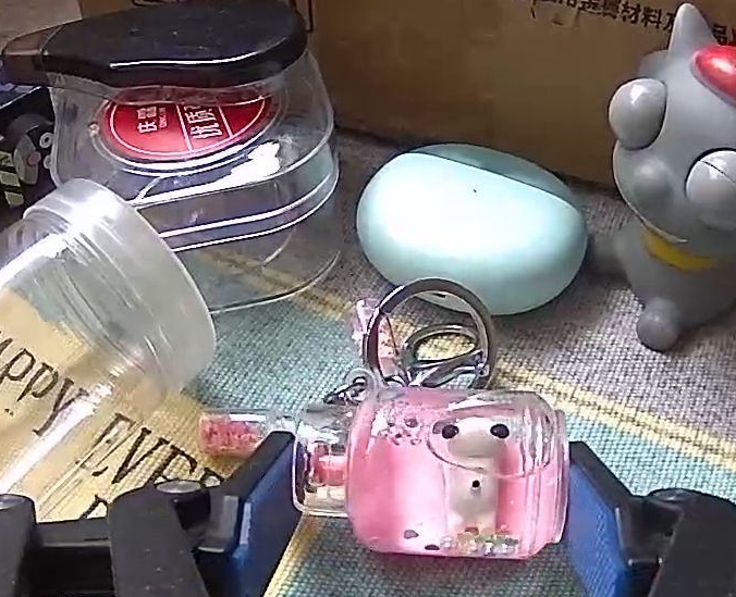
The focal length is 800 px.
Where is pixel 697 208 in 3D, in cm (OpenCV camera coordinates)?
(7.0, -1.9, 16.2)

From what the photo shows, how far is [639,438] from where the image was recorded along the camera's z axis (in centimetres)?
18.0

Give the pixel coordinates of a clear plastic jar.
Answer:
(1, 360)

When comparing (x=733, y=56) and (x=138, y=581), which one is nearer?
(x=138, y=581)

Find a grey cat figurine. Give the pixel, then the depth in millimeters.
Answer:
[720, 175], 156 millimeters

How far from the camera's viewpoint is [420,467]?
0.129 meters

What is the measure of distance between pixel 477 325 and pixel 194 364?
0.066 meters

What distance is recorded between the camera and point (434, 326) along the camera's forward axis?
0.197 metres

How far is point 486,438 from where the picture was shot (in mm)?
128

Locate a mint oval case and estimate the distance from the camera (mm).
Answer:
(469,229), 196 mm

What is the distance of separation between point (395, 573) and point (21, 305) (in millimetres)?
97

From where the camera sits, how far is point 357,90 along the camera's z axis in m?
0.242

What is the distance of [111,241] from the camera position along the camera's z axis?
0.159m

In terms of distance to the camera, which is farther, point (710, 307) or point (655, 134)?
point (710, 307)

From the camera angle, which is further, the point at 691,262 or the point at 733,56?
the point at 691,262

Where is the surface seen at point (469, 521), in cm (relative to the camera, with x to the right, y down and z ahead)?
(1.6, 3.6, 12.7)

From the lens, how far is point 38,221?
0.162 m

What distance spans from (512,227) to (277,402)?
2.78 inches

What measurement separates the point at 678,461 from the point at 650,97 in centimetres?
8.4

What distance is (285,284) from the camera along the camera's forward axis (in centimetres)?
21.1

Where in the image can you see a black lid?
(171, 46)

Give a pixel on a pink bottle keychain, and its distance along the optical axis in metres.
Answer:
(448,474), 0.128 metres
